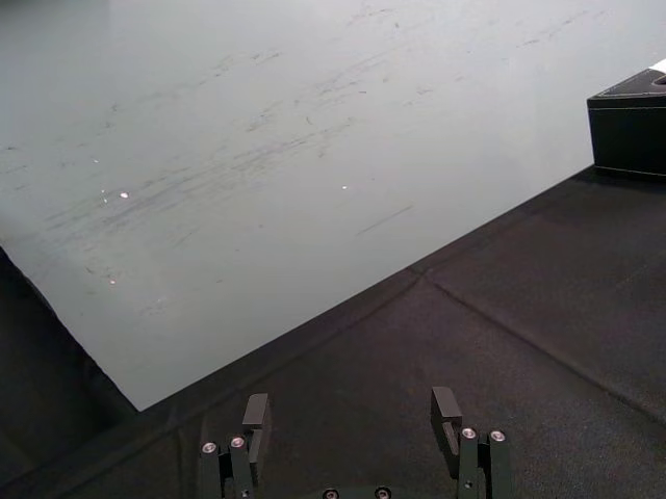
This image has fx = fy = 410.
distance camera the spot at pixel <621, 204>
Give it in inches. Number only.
19.4
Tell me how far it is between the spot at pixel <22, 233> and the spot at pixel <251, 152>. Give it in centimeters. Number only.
35.6
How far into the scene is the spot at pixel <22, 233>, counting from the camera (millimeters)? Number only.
602
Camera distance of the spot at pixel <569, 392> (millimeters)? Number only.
301
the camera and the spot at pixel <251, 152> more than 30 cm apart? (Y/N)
Y.
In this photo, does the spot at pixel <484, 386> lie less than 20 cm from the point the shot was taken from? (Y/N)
N.
